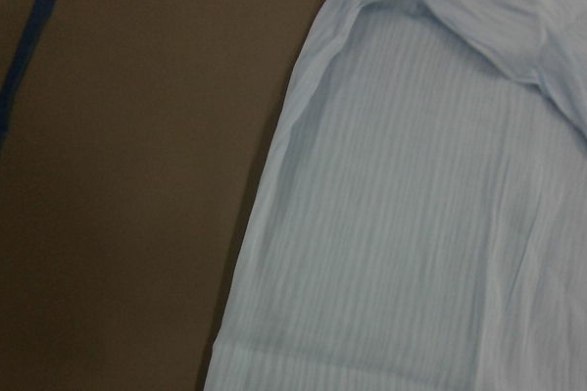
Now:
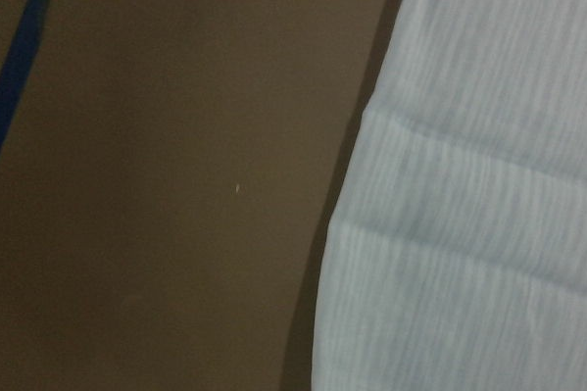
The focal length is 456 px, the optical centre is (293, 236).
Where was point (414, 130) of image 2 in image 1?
[255, 350]
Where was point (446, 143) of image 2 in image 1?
[280, 356]
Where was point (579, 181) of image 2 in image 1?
[382, 373]
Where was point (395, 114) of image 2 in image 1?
[239, 340]
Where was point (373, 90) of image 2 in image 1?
[222, 322]
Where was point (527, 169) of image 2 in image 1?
[343, 367]
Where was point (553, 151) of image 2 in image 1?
[361, 353]
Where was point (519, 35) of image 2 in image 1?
[331, 266]
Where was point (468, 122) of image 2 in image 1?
[296, 338]
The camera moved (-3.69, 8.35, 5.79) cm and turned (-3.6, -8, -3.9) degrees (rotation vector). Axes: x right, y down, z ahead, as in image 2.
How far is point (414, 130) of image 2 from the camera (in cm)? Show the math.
Same point in image 1: (255, 350)
Lens distortion: small
Without the rotation = (255, 350) rotated by (3.6, 8, 3.9) degrees = (312, 319)
Shift in y = 319 − 130 = 189 px
Pixels from centre = 319 − 236 = 83 px
Depth = (focal length × move down − pixels from centre × move ahead) / shift = (456 × 8.35 − 83 × 5.79) / 189 = (3807.6 − 480.57) / 189 = 3327.03 / 189 = 17.6 cm
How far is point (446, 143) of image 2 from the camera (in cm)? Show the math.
Same point in image 1: (280, 356)
Lens distortion: small
Without the rotation = (280, 356) rotated by (3.6, 8, 3.9) degrees = (336, 327)
Shift in y = 327 − 143 = 184 px
Pixels from centre = 327 − 236 = 91 px
Depth = (focal length × move down − pixels from centre × move ahead) / shift = (456 × 8.35 − 91 × 5.79) / 184 = (3807.6 − 526.89) / 184 = 3280.71 / 184 = 17.8 cm
